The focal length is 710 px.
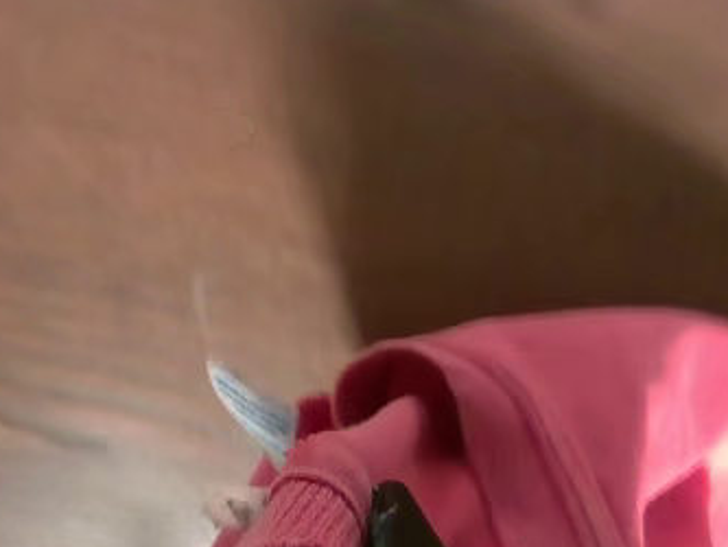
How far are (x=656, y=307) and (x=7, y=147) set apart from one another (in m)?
0.319

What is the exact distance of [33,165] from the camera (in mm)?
316

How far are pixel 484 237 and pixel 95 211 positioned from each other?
182 millimetres

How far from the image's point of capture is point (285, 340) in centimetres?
33.3

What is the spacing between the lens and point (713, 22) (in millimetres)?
362

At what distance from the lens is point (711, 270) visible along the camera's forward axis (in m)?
0.363

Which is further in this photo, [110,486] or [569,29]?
[569,29]

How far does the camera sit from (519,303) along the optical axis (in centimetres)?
34.9

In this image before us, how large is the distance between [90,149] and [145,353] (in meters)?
0.096

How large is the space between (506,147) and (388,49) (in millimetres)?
74

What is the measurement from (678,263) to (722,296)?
30mm

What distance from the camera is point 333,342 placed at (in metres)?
0.336

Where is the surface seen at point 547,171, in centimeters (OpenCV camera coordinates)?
(9.0, -5.0, 35.0)

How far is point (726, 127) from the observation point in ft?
1.193

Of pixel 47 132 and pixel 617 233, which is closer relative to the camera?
pixel 47 132

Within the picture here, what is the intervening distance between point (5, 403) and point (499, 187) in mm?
250

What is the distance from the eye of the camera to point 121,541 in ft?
1.058

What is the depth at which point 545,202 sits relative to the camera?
350 millimetres

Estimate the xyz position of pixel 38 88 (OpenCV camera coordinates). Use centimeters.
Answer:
(-14.7, -8.3, 31.6)

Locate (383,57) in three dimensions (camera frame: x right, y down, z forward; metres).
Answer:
(0.009, -0.103, 0.338)

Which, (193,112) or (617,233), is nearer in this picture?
(193,112)
